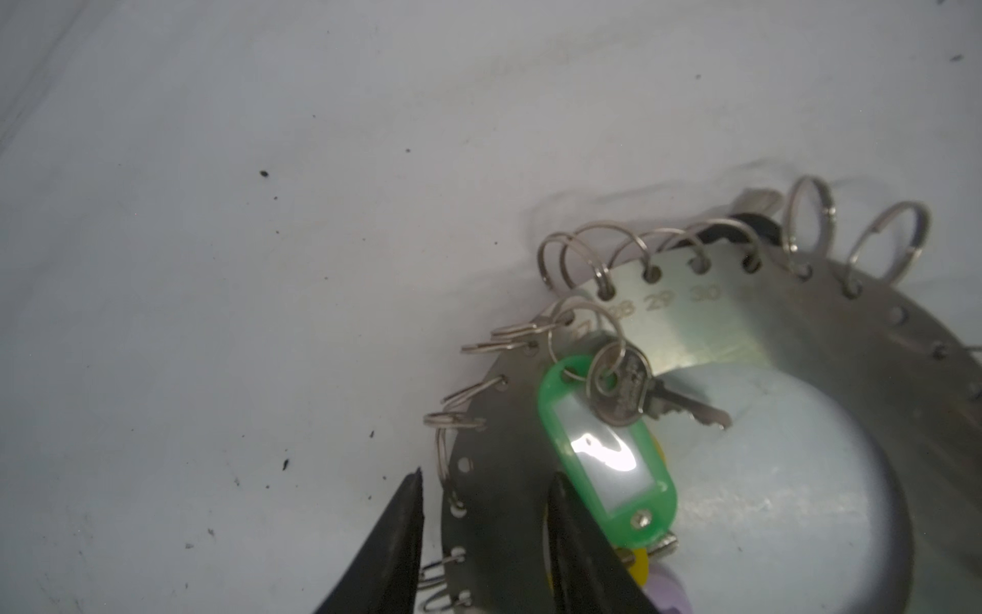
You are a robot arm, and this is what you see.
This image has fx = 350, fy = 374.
**Question:** On which side of the gripper does the green key tag seen at (611, 459) appear in the picture, right or left?
[A] right
[B] left
**Answer:** [A] right

**Question:** Is the small silver metal key seen at (663, 401) to the right or left of the gripper in the image?
[A] left
[B] right
**Answer:** [B] right

